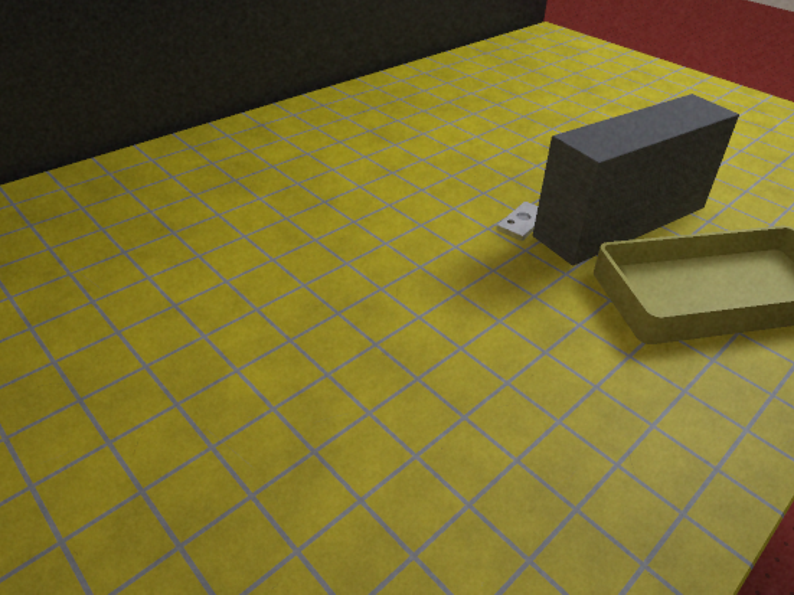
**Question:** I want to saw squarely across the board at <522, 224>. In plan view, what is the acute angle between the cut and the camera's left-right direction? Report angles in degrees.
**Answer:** 37°

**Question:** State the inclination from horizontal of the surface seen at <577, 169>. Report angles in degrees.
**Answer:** 90°

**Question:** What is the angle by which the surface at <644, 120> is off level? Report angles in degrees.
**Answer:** 0°

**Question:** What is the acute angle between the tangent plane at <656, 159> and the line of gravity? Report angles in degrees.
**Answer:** 0°

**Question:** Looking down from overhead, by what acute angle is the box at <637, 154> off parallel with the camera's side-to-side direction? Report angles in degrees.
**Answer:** 33°

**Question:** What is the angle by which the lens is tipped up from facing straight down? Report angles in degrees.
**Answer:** 49°

